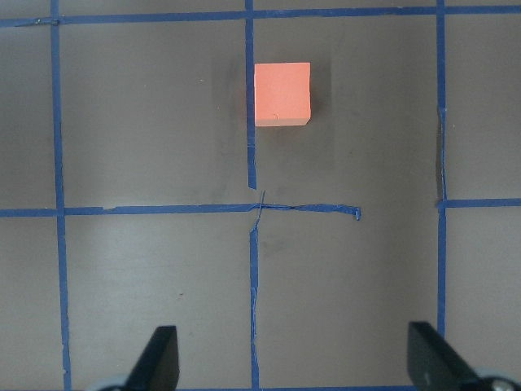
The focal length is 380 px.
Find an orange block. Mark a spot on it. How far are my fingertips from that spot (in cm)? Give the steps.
Where the fingertips would meet: at (290, 333), depth ≈ 16.0 cm
Orange block: at (282, 105), depth ≈ 41.5 cm
Forward = object depth − fingertip depth = 41.5 − 16.0 = 25.5 cm
Right of the fingertips ≈ 1.1 cm
Down from the fingertips ≈ -15.8 cm
Straight-line distance = √(forward² + right² + down²) = √(25.5² + 1.1² + (-15.8)²) = 30.0 cm
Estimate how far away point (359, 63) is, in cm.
46.9
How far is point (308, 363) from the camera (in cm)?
48.6
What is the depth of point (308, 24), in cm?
46.8
